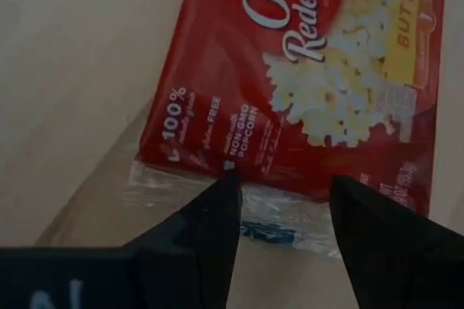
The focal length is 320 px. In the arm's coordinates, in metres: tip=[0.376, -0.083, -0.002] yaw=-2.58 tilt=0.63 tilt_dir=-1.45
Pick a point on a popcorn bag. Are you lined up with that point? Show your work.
Popcorn bag: at (295, 98)
Going straight down, the gripper lands at: (288, 190)
Gap right in the image ≈ 0.001 m
Gap up in the image ≈ 0.031 m
Image right, in the arm's axes = (cos(yaw), sin(yaw)) = (cos(-2.58), sin(-2.58)) = (-0.846, -0.533)
Image up, in the arm's axes = (-sin(yaw), cos(yaw)) = (0.533, -0.846)
Move = gap right * image right + gap up * image up = 0.001 * (-0.846, -0.533) + 0.031 * (0.533, -0.846) = (0.016, -0.027) m
New position = tip + move = (0.376, -0.083) + (0.016, -0.027) = (0.392, -0.110) m
Distance to move = sqrt(0.016^2 + (-0.027)^2) = 0.031 m
Lined up (within 0.02 m)? 0.031 >= 0.02, so no
